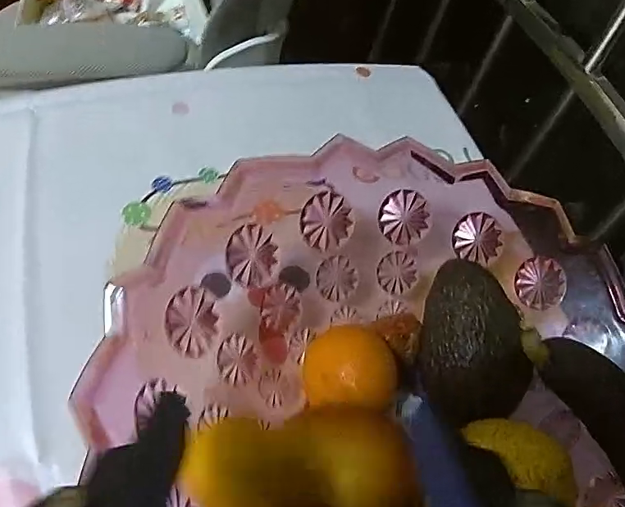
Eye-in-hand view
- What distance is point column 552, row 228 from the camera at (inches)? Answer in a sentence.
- The range from the camera to point column 552, row 228 is 9.9in.
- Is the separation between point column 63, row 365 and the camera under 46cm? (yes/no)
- yes
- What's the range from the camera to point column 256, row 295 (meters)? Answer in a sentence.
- Seen from the camera, point column 256, row 295 lies at a depth of 0.231m.
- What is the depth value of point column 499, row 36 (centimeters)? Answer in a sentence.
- Relative to the camera, point column 499, row 36 sits at a depth of 48.2cm.
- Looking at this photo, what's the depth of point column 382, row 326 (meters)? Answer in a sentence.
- From the lens, point column 382, row 326 is about 0.238m away.
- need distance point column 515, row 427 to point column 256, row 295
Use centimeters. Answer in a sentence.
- The distance of point column 515, row 427 from point column 256, row 295 is about 12.9cm.
